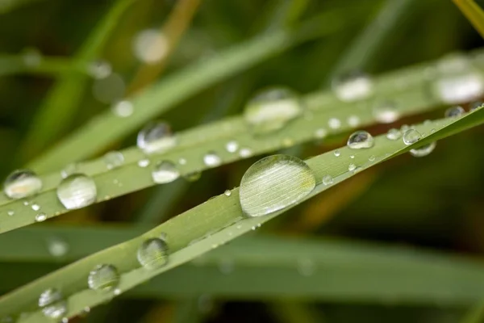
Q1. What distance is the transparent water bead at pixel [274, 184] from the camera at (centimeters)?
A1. Maybe 4.7 centimeters.

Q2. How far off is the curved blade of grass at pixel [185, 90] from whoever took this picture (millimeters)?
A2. About 66 millimeters from the camera.

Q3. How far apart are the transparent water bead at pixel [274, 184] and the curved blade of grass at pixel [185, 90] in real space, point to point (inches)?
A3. ~0.9 inches

